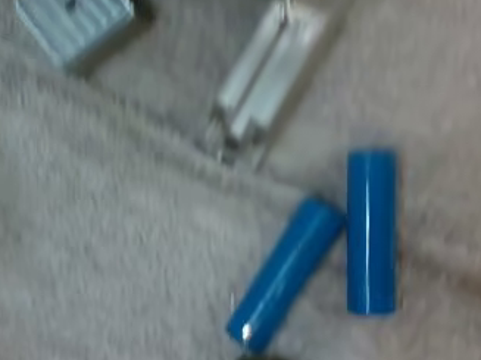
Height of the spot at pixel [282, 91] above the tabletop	2.2cm
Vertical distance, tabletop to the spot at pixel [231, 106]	2.1cm
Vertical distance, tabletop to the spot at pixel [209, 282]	0.0cm
